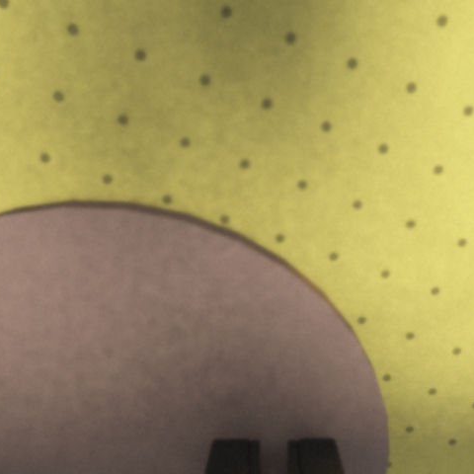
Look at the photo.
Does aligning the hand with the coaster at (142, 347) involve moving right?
No
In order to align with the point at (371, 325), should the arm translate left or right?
Right, that's it.
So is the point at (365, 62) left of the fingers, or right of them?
Right!
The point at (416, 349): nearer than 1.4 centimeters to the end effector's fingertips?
No
